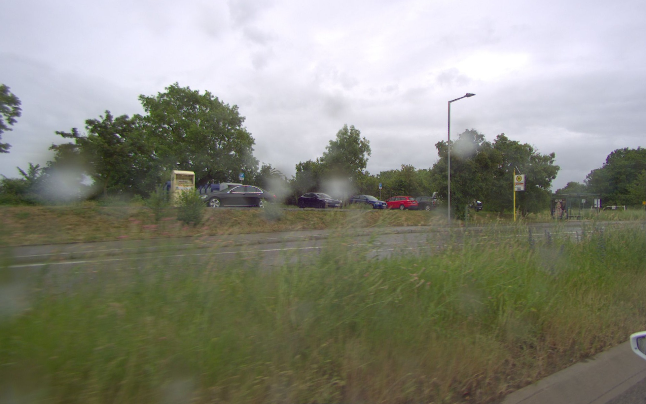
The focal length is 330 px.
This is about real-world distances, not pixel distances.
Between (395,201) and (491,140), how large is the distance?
11011 mm

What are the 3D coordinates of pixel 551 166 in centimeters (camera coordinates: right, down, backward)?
(1894, -307, -2772)

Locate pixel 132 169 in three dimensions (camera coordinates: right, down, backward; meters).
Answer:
(-15.80, -2.72, -27.15)

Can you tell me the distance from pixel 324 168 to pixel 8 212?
2330cm

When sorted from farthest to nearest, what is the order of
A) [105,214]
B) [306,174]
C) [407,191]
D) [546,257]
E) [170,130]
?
[407,191] > [306,174] > [170,130] > [105,214] > [546,257]

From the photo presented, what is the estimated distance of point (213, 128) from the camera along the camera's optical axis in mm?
26853

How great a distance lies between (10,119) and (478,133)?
28.1 meters

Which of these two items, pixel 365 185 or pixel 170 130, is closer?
pixel 170 130

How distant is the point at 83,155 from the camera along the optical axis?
1755 cm

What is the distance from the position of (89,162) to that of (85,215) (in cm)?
764

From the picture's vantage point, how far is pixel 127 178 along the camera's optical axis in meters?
28.0

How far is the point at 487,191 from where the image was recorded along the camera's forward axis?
2894 centimetres

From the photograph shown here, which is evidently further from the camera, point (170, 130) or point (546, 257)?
point (170, 130)

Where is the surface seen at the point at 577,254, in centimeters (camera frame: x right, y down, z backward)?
(438, 83, -575)

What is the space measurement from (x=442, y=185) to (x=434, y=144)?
392cm

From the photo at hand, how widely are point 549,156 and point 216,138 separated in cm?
2855

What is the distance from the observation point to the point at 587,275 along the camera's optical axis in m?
5.06

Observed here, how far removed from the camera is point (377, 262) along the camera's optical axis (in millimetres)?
4649

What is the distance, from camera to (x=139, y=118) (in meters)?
28.8

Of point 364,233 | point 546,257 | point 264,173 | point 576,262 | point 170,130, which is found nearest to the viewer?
point 364,233

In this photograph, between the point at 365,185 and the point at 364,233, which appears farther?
the point at 365,185

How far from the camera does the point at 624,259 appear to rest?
18.4ft

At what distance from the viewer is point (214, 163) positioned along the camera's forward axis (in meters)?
26.6
